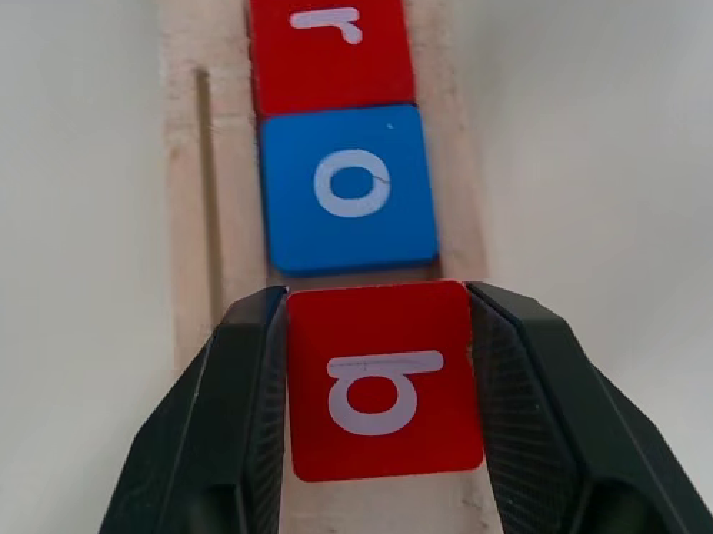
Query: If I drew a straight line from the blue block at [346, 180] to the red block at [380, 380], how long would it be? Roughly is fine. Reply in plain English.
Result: About 4 cm apart.
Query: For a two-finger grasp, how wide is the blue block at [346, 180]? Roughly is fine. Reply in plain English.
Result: Best guess: 3 cm.
